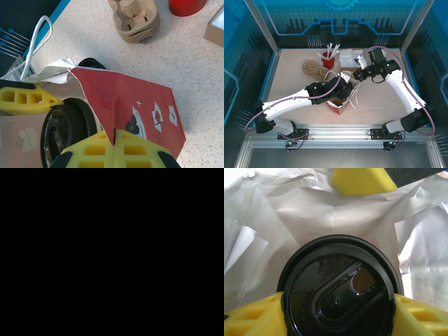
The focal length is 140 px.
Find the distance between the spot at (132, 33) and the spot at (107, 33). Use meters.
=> 0.165 metres
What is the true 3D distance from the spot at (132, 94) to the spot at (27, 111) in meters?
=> 0.102 metres
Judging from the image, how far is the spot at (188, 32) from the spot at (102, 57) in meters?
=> 0.252 metres
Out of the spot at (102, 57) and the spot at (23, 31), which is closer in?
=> the spot at (102, 57)
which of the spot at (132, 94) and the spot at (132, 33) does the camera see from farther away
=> the spot at (132, 33)
